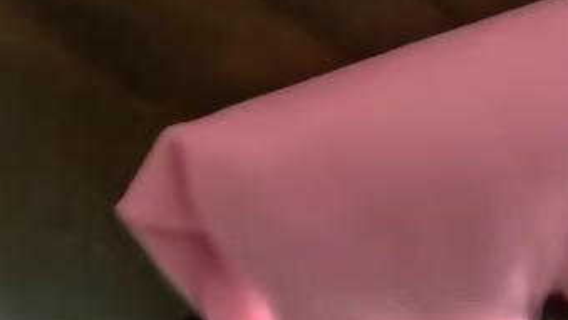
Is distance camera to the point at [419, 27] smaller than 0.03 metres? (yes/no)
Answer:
No.
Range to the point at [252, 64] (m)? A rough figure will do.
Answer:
Approximately 0.08 metres.
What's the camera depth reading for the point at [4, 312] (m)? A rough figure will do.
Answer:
Approximately 0.09 metres.
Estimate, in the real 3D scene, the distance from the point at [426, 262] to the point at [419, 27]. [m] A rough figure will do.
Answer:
Approximately 0.04 metres.
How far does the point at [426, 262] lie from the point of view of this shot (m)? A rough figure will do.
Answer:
Approximately 0.09 metres.
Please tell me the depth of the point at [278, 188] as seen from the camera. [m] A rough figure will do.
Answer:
Approximately 0.09 metres.
